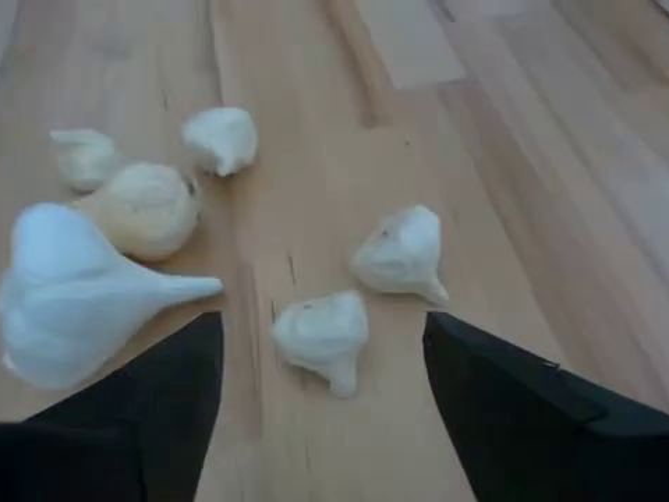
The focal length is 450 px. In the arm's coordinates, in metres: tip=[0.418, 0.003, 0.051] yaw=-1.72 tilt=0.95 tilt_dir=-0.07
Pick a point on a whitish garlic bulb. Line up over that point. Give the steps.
Whitish garlic bulb: pixel (319, 329)
Spot straight below the gripper: (333, 399)
Error right in the picture ≈ -0.003 m
Error up in the picture ≈ 0.018 m
Picture right, in the arm's axes = (cos(yaw), sin(yaw)) = (cos(-1.72), sin(-1.72)) = (-0.149, -0.989)
Picture up, in the arm's axes = (-sin(yaw), cos(yaw)) = (0.989, -0.149)
Move = error right · picture right + error up · picture up = -0.003 · (-0.149, -0.989) + 0.018 · (0.989, -0.149) = (0.018, 0.000) m
Target = tip + move = (0.418, 0.003) + (0.018, 0.000) = (0.436, 0.003) m
Length of the move = √(0.018² + 0.000²) = 0.018 m
Lined up before the move (within 0.02 m)? 0.018 < 0.02, so yes
